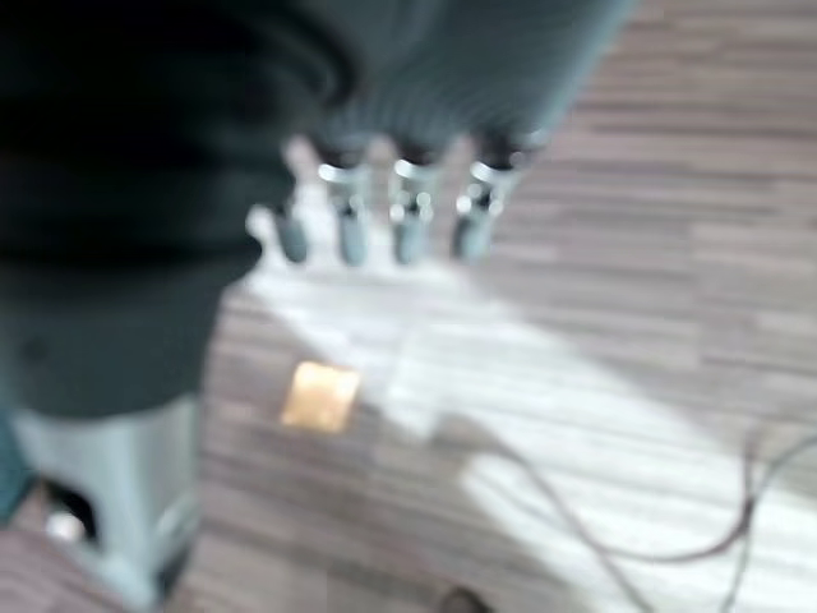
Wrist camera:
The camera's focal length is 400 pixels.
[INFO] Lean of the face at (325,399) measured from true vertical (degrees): 88 deg
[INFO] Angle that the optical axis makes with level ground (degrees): 63 deg
